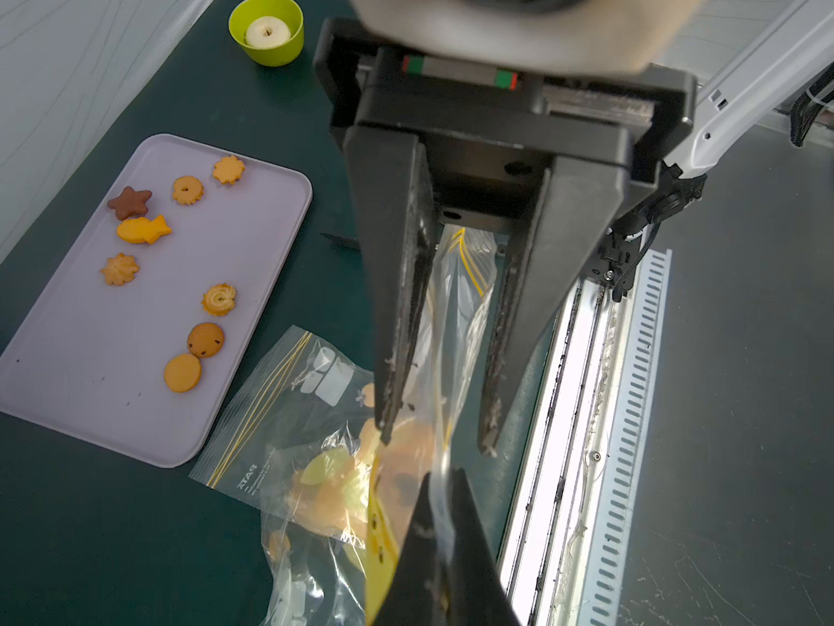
(1) Treated as a south-up map, would the dark brown star lie to the south of the round cookie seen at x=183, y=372?
(A) no
(B) yes
Solution: (B) yes
(2) If the image were mistakenly rotated a full 360 degrees, which side of centre would the round cookie land on, left or right?
(A) right
(B) left
Solution: (B) left
